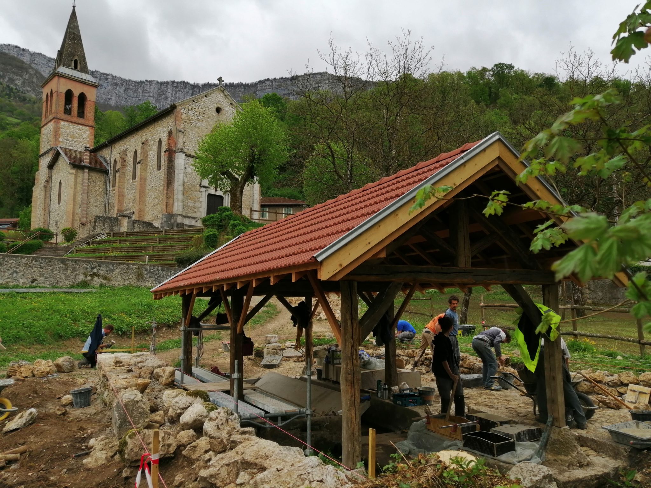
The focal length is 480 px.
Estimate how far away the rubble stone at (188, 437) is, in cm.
603.9
